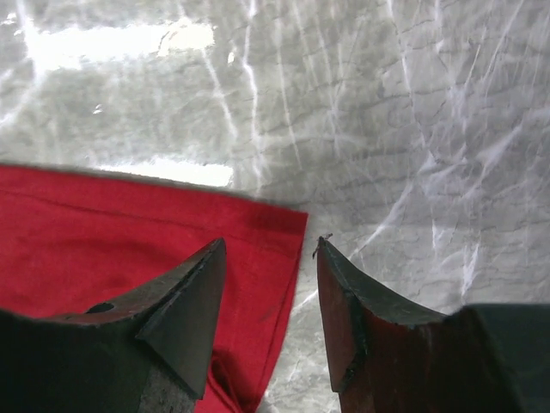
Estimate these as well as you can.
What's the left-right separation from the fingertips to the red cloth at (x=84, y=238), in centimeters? left by 10.4 centimeters
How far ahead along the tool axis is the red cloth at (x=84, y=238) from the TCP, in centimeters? 2.2 centimeters
